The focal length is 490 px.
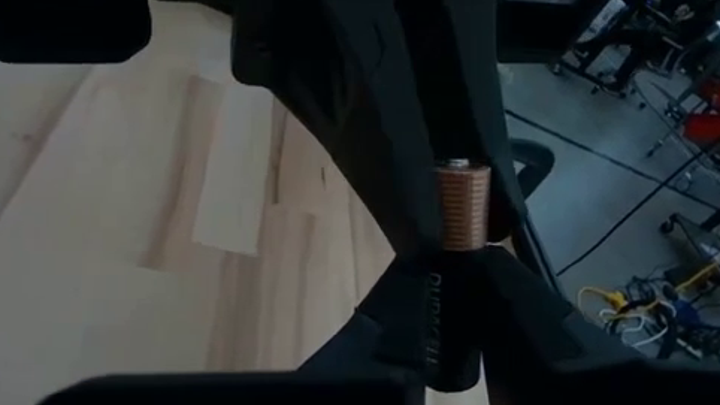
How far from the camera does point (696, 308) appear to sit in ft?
7.46

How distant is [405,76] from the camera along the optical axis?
99mm

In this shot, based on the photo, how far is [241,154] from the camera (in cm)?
37.9

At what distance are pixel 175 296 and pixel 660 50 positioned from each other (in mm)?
4861

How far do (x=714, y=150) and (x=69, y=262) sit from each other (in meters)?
4.31

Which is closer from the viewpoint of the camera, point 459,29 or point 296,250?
point 459,29

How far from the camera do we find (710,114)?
3479 millimetres

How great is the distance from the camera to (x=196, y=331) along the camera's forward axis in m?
0.27

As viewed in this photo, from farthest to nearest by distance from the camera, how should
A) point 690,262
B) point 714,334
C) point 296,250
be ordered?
1. point 690,262
2. point 714,334
3. point 296,250

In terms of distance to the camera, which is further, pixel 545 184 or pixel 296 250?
pixel 545 184

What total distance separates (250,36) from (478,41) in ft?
0.18

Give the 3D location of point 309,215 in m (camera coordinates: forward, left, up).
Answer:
(0.368, 0.036, -0.010)

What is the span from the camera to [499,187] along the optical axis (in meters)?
0.10

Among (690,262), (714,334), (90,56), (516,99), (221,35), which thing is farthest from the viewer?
(516,99)

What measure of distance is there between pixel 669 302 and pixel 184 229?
224.3cm

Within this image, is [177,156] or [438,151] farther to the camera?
[177,156]

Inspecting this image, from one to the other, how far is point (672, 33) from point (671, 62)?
0.816ft

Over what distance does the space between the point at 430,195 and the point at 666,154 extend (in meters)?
4.66

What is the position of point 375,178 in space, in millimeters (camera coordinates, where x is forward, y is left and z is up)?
(103, -3, 5)

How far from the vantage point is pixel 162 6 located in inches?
18.34

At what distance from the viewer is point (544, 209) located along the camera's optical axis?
2.38 m

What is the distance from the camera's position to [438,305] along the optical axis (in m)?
0.10

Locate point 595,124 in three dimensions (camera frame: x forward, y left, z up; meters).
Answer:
(3.770, -1.895, 0.625)
